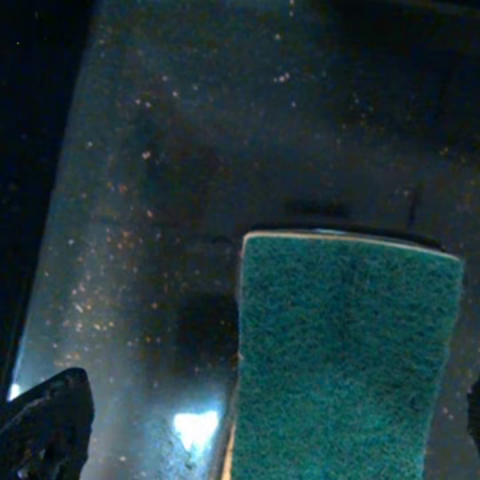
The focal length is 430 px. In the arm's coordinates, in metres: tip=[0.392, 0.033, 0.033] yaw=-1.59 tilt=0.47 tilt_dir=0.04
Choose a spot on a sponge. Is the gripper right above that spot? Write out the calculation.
Sponge: at (343, 348)
Going straight down, the gripper lands at: (278, 377)
Offset right in the image ≈ 0.016 m
Offset up in the image ≈ 0.007 m
Image right, in the arm's axes = (cos(yaw), sin(yaw)) = (cos(-1.59), sin(-1.59)) = (-0.019, -1.000)
Image up, in the arm's axes = (-sin(yaw), cos(yaw)) = (1.000, -0.019)
Move = offset right * image right + offset up * image up = 0.016 * (-0.019, -1.000) + 0.007 * (1.000, -0.019) = (0.007, -0.016) m
Goal = tip + move = (0.392, 0.033) + (0.007, -0.016) = (0.399, 0.017) m
Length of the move = sqrt(0.007^2 + (-0.016)^2) = 0.017 m
Lined up (within 0.02 m)? 0.017 < 0.02, so yes
